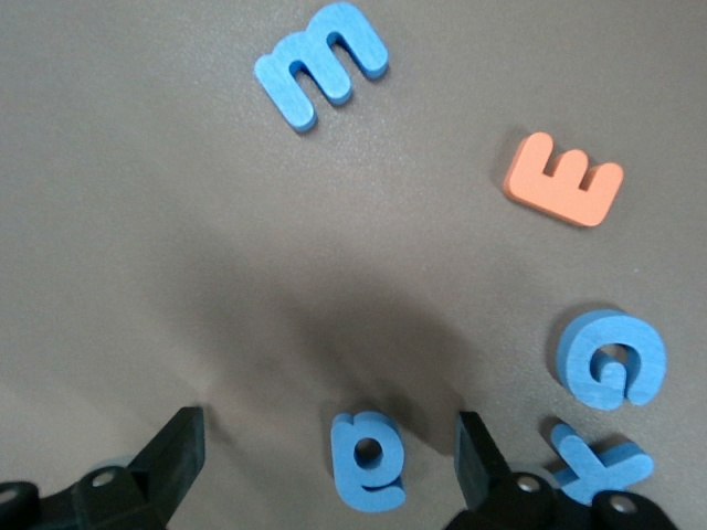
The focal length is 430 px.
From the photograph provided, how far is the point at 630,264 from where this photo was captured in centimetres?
13.9

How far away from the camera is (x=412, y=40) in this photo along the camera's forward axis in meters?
0.13

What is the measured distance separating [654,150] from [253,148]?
128 millimetres

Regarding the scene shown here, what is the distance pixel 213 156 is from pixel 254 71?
30mm

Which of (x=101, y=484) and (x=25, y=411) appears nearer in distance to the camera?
(x=101, y=484)

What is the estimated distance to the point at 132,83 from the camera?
0.449 ft

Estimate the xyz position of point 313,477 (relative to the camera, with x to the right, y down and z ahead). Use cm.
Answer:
(-1.6, 7.4, 15.1)

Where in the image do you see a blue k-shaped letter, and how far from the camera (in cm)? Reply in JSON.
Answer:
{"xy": [597, 463], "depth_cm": 14.0}

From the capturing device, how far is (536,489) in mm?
102

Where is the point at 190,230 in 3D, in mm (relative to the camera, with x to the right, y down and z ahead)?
(-55, -13, 142)

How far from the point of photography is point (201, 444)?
0.489 feet

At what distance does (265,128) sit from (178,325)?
0.237 ft

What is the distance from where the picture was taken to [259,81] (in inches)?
5.35

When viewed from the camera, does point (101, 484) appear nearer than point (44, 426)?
Yes

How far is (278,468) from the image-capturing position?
0.495ft

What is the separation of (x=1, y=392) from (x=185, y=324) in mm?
72

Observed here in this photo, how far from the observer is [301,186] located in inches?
5.49
